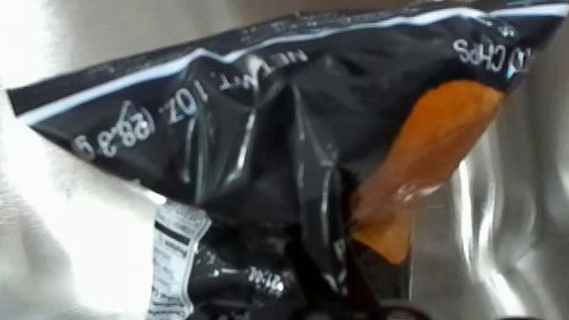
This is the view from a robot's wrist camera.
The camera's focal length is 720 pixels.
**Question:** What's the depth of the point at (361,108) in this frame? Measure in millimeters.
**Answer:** 137

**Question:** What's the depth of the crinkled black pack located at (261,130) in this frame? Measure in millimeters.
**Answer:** 136

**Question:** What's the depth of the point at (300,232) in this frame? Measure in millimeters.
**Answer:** 143

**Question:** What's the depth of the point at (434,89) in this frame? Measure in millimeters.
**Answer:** 138

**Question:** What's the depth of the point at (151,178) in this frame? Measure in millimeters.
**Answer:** 136

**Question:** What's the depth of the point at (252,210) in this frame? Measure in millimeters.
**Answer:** 140

